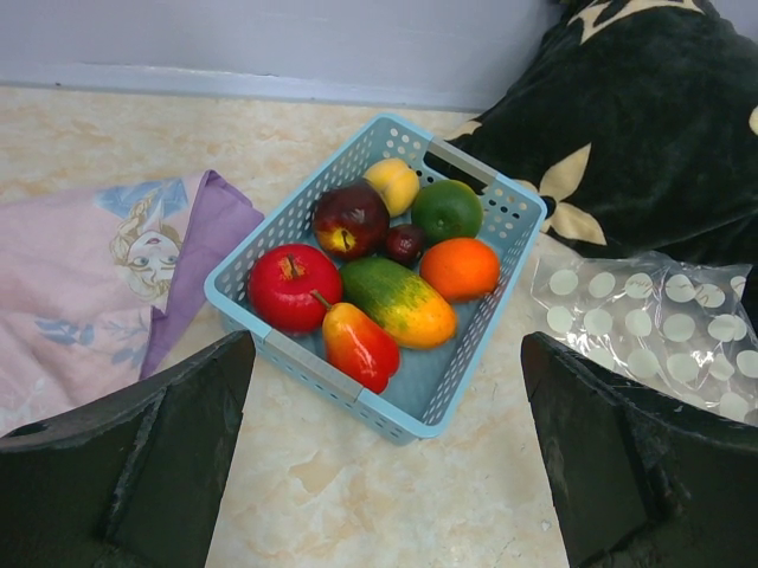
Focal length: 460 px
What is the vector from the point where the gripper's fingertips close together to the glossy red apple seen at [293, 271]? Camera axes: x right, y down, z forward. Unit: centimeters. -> -7.7, -3.0, 23.4
